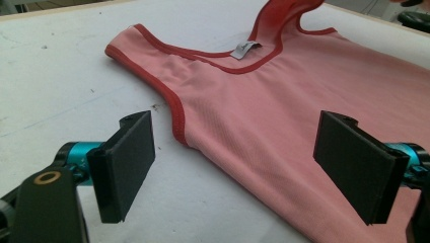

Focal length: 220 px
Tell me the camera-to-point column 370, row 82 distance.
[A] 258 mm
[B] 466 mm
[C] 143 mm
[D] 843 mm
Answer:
[A]
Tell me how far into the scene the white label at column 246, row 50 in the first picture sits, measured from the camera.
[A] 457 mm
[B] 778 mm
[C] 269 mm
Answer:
[C]
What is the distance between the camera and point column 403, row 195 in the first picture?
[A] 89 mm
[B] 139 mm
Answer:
[B]
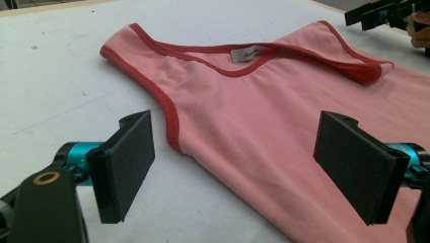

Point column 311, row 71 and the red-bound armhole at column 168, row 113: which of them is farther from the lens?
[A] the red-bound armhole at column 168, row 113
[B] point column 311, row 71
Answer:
[B]
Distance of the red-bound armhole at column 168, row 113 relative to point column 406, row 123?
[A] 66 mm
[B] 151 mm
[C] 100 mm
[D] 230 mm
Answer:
[D]
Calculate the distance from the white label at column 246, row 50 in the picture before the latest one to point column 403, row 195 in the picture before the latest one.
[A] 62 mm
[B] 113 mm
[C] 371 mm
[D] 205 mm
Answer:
[D]
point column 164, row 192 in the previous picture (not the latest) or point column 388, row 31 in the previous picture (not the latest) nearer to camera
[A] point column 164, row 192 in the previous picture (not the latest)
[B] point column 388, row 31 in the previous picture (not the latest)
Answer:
[A]
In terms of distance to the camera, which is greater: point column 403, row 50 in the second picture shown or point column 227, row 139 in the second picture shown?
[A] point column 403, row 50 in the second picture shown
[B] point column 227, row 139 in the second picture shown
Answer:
[A]
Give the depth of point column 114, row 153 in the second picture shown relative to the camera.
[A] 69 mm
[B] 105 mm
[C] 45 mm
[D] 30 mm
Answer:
[A]
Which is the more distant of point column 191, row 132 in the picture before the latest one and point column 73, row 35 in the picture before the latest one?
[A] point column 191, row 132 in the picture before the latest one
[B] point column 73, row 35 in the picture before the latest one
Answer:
[B]
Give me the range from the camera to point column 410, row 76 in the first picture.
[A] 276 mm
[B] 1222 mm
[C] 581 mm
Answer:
[A]
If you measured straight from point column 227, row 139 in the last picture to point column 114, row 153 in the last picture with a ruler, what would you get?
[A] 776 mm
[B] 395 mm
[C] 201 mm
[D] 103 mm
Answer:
[D]
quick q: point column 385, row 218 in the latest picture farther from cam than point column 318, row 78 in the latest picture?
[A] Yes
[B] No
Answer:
[B]
